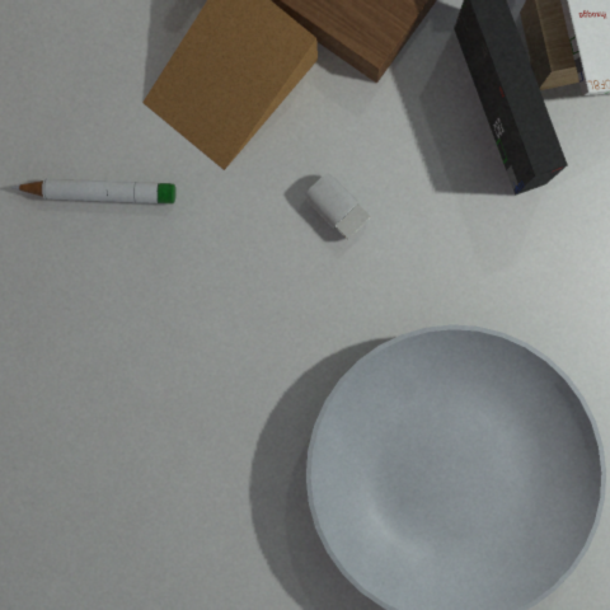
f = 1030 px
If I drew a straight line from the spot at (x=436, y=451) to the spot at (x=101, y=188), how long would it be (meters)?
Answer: 0.274
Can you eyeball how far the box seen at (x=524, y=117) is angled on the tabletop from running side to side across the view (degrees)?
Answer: 71
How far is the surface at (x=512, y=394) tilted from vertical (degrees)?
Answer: 59
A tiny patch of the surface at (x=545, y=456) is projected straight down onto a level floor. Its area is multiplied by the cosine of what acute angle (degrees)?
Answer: 30
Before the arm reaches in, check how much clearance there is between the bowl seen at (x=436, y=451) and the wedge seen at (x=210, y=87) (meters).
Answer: 0.156
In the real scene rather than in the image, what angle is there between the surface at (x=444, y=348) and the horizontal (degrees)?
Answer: 44
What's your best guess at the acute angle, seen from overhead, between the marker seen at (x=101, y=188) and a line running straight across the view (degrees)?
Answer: 2
